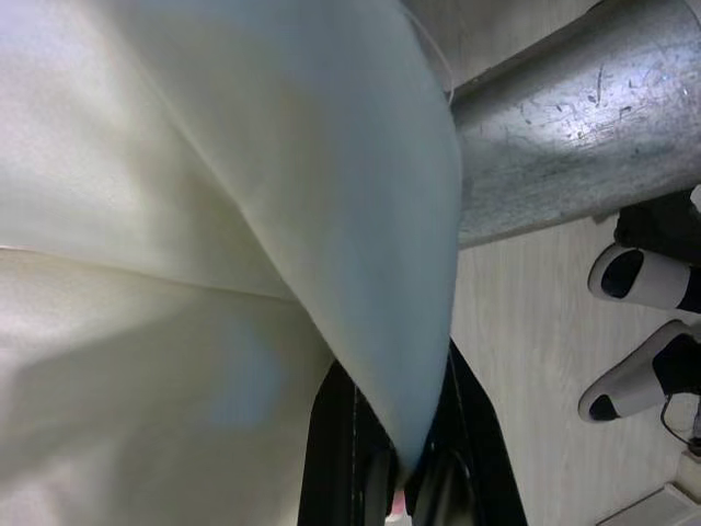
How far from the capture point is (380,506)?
0.07 m

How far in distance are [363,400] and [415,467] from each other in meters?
0.01

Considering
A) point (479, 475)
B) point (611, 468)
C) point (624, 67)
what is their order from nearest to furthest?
1. point (479, 475)
2. point (624, 67)
3. point (611, 468)

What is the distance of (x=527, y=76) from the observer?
11.3 centimetres

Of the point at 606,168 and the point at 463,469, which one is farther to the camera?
the point at 606,168

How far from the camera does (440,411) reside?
74mm

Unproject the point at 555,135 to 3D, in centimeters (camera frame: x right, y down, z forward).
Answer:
(5.3, -3.4, 11.9)

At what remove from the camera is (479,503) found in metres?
0.07

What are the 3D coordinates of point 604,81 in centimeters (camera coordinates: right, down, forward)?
(6.2, -4.6, 11.2)

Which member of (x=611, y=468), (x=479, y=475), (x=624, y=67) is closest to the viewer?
(x=479, y=475)

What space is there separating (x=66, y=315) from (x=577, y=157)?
0.414 ft

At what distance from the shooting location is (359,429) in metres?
0.07

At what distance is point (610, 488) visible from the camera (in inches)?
36.63

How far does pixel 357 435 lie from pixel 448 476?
1.5 centimetres

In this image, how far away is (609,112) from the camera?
0.12 meters

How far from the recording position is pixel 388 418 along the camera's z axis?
7.4 cm

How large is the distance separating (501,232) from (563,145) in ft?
0.09

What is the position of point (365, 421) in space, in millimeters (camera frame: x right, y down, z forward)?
(2, 25, 72)

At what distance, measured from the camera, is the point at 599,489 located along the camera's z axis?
0.92 m

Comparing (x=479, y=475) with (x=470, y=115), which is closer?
(x=479, y=475)

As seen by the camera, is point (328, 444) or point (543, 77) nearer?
point (328, 444)
